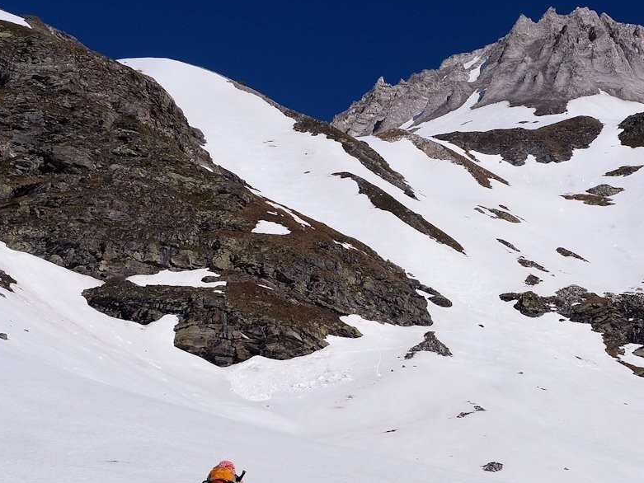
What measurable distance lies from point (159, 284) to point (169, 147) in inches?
860

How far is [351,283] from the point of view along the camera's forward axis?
222ft

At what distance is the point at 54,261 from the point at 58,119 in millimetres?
18902

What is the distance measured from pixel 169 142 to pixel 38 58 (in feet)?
47.0

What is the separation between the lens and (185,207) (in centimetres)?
7162

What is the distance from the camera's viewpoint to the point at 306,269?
67.1m

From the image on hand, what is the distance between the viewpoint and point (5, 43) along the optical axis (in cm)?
8443

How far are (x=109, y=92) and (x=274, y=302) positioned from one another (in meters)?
33.3

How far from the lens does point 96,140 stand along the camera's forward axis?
76.7 meters

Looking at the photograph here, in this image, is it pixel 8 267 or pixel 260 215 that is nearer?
pixel 8 267

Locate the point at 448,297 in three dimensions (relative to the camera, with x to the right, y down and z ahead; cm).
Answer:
(1158, 508, 7464)

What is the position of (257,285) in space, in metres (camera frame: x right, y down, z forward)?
(-4.72, 3.41, 63.73)

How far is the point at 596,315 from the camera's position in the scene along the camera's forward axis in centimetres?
7249

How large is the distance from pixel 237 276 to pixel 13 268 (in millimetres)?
15267

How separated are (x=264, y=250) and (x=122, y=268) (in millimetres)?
10856

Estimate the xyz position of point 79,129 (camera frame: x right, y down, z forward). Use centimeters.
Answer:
(-2068, -949, 7716)

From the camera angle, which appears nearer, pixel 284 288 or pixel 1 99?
pixel 284 288

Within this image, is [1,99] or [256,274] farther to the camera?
[1,99]

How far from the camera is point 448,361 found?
53.9 metres

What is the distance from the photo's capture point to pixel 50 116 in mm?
77317

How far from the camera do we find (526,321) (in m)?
71.1
